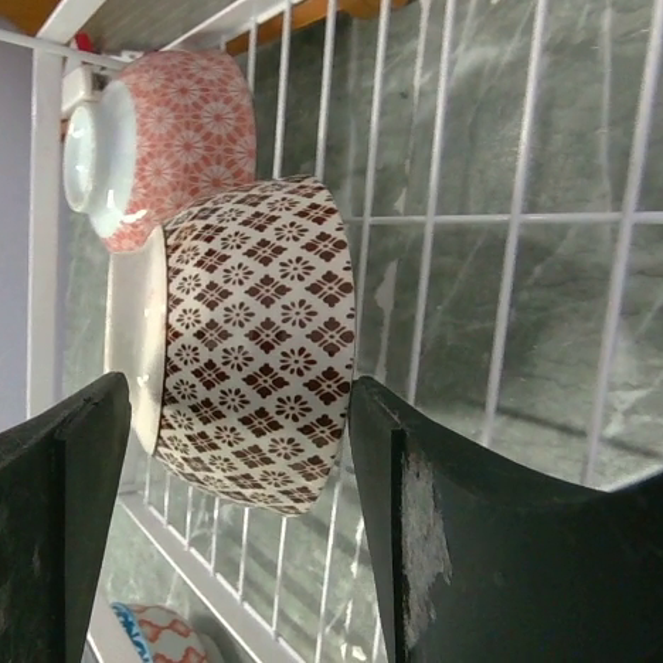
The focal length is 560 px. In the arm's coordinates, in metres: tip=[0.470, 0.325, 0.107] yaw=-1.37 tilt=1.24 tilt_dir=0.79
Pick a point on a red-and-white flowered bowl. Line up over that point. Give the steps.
Red-and-white flowered bowl: at (170, 140)
Where the gripper would land: (248, 381)
Offset right in the image ~ -0.079 m
Offset up in the image ~ 0.090 m
Image right, in the arm's axes = (cos(yaw), sin(yaw)) = (cos(-1.37), sin(-1.37)) = (0.199, -0.980)
Image up, in the arm's axes = (-sin(yaw), cos(yaw)) = (0.980, 0.199)
Move = offset right * image right + offset up * image up = -0.079 * (0.199, -0.980) + 0.090 * (0.980, 0.199) = (0.072, 0.095) m
New position = tip + move = (0.470, 0.325) + (0.072, 0.095) = (0.542, 0.420) m
Length of the move = sqrt(0.072**2 + 0.095**2) = 0.119 m
Lined up before moving (within 0.02 m)? 0.119 >= 0.02, so no
